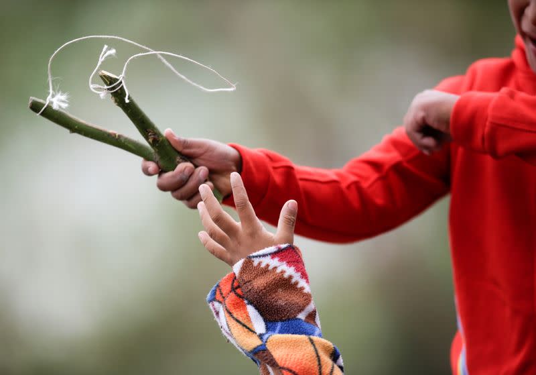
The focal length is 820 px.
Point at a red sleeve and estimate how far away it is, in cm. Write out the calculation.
Pixel: (349, 187)
Edge pixels: (226, 203), (447, 173)
Size in pixels = √((447 - 226)² + (203 - 173)²) = 223 px
Actual size ≈ 32.1 cm
Distance from the camera = focal length × actual size / size in pixels = 820 × 32.1 / 223 = 118.0 cm
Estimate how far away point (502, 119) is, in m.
0.978
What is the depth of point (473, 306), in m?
1.101
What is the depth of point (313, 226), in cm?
113.8
